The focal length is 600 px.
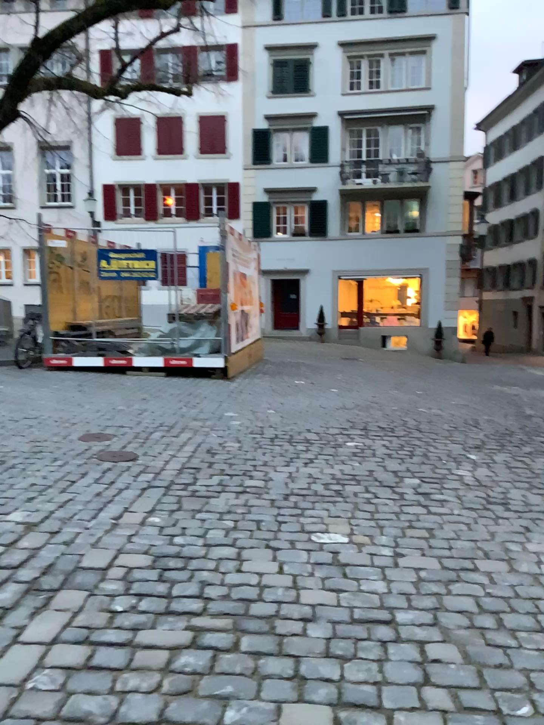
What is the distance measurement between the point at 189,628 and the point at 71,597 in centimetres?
58

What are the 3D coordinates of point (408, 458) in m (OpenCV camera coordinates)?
(1.10, 0.84, 4.80)

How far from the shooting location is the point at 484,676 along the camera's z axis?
81.8 inches

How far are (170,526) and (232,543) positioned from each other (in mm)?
415

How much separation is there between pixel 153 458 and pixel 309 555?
1.96 meters

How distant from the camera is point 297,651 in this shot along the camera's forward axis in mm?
2189

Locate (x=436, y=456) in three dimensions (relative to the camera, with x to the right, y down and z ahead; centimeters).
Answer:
(134, 82, 487)

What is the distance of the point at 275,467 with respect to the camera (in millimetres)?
4539

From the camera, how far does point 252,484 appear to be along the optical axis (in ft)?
13.5

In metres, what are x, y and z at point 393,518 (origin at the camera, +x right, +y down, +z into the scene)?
(0.73, 0.97, 3.55)

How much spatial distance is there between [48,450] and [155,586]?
8.04 feet

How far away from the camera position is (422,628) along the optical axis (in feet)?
7.75

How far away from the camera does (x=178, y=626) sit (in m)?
2.36

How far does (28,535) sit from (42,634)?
3.24 feet

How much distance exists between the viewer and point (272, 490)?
4.02 metres

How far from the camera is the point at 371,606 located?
8.28ft

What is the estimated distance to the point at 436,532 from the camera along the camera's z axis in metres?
3.33
